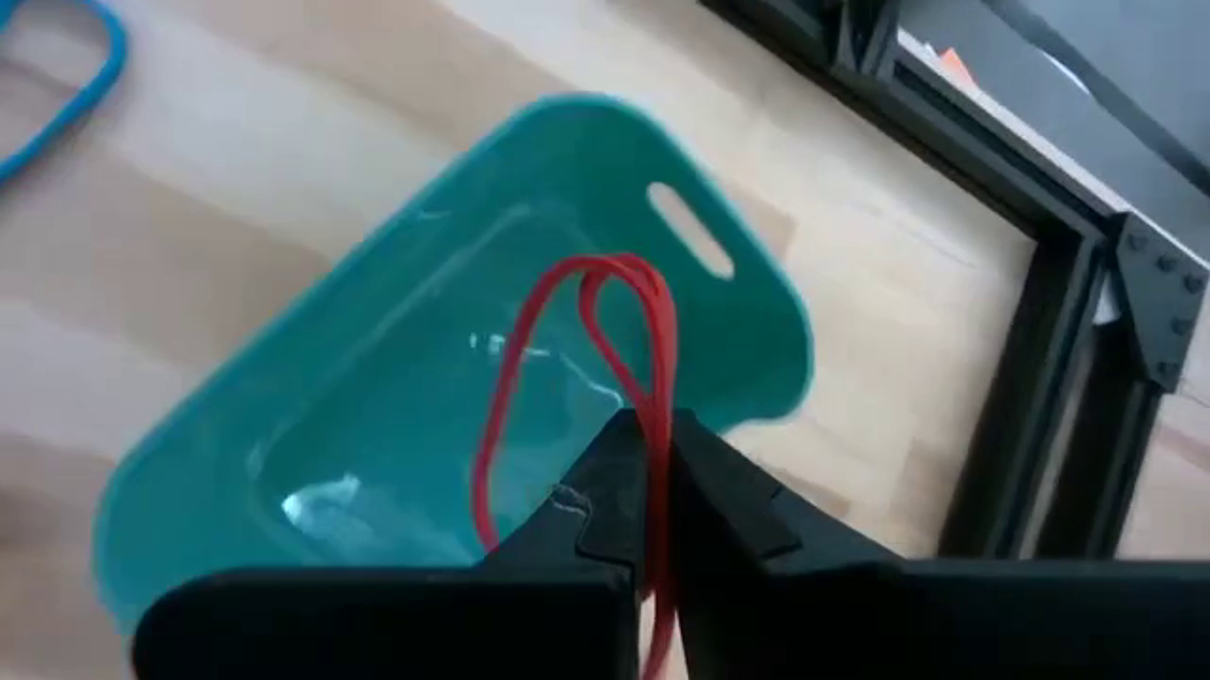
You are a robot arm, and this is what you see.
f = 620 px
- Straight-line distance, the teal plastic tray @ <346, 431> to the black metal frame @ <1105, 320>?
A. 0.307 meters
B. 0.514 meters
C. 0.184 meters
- A
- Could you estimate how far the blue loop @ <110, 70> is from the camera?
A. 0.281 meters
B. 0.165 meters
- B
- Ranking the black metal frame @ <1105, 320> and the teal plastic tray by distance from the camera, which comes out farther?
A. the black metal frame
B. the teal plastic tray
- A
